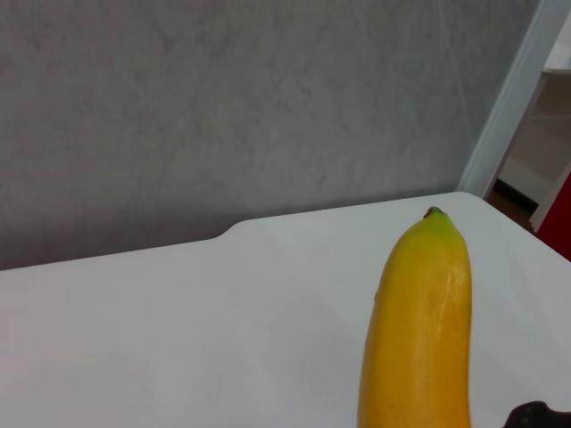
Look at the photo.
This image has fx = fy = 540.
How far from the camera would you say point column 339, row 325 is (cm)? Close to 49.3cm.
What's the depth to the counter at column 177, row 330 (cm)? I'd estimate 45.2cm.
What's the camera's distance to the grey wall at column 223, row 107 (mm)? About 529mm.
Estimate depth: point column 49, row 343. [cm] Approximately 41.6cm.
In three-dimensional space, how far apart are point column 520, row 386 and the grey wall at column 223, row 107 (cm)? ~36.7cm
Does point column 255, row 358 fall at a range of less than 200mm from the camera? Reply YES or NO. NO
